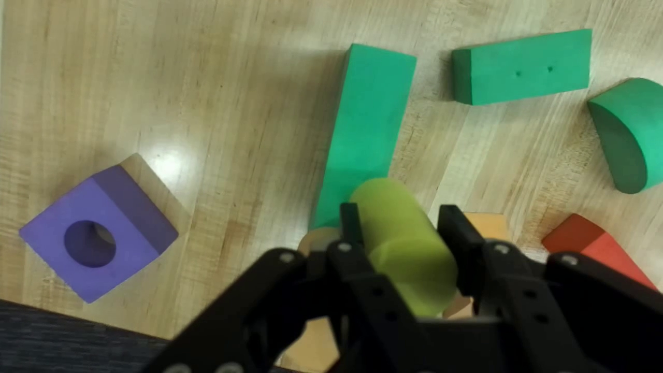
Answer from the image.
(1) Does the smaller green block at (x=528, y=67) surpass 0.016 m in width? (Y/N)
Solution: Y
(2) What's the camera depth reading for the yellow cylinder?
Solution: 0.148 m
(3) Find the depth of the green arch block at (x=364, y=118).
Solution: 0.215 m
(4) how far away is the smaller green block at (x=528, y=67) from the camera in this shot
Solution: 0.244 m
